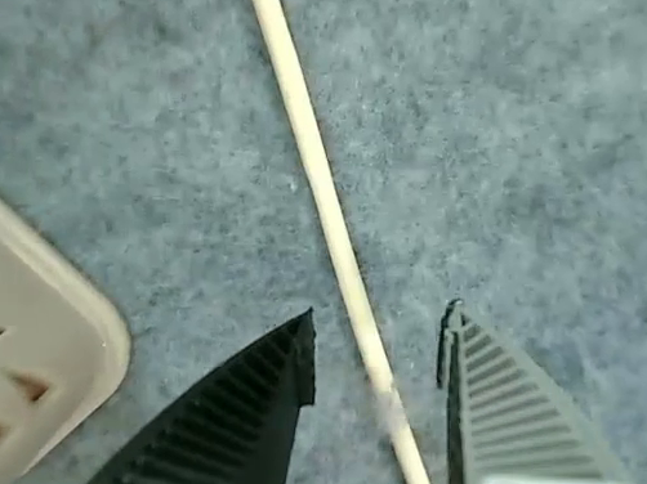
[request] Which is more close to camera, the spot at (572,210) or the spot at (161,433)?
[reply] The spot at (572,210) and the spot at (161,433) differ in depth, and the closer of them is the spot at (161,433).
[request] Tell me if the spot at (280,444) is beyond 20 centimetres from the camera. Reply YES or NO.
[reply] NO
[request] Find the distance between the spot at (361,108) and the camera. Give it in cm.
[reply] The spot at (361,108) sits 13.0 centimetres from the camera.
[request] What is the distance between the camera and the spot at (172,213) (cm)?
[reply] The camera is separated from the spot at (172,213) by 14.2 centimetres.
[request] What depth does the camera see the spot at (77,158) at (cm)?
[reply] Looking through the camera, the spot at (77,158) is about 14.1 centimetres away.
[request] Let me know the depth of the spot at (266,146). Give it in cm.
[reply] In camera coordinates, the spot at (266,146) has a depth of 13.5 centimetres.
[request] What's the length of the vector from the spot at (77,158) to the spot at (266,146) (cm)?
[reply] The estimated distance from the spot at (266,146) to the spot at (77,158) is 4.5 centimetres.
[request] Checking: how far is the spot at (161,433) from the spot at (361,108) (cm)?
[reply] Measured point to point, the spot at (161,433) and the spot at (361,108) are 7.8 centimetres apart.
